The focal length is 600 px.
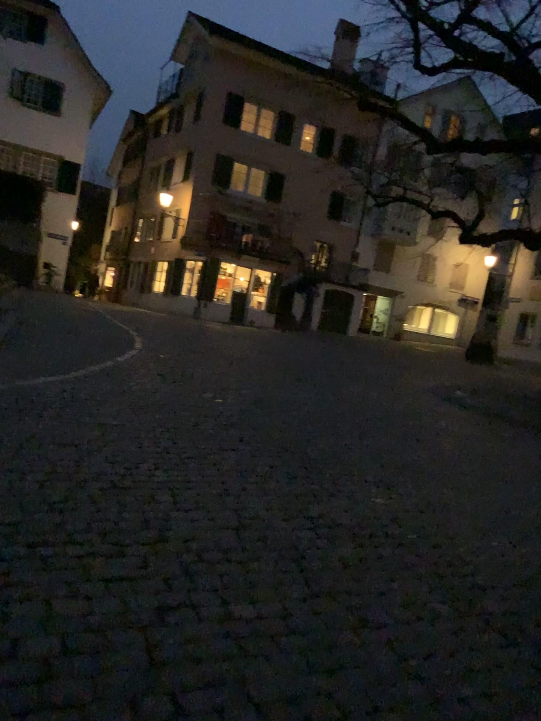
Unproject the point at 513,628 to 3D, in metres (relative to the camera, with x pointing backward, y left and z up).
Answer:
(-2.74, -1.12, -1.27)

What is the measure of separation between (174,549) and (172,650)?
821mm

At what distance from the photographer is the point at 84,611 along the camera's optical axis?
2252 millimetres

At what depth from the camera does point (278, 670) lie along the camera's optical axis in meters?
2.11

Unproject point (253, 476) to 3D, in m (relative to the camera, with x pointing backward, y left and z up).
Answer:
(-4.41, 0.12, -0.91)

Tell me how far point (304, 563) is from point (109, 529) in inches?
39.5

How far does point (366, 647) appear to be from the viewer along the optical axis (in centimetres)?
236

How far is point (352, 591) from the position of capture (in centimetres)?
284

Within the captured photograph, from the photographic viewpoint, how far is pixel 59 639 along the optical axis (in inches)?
80.9

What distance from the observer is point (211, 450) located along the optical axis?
16.1 feet

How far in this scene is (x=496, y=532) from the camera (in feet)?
13.5

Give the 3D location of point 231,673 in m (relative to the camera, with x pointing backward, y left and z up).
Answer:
(-2.05, 0.13, -1.10)

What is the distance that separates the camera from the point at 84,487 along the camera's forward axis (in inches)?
139

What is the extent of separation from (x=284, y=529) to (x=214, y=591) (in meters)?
0.94

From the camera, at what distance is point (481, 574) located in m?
3.34
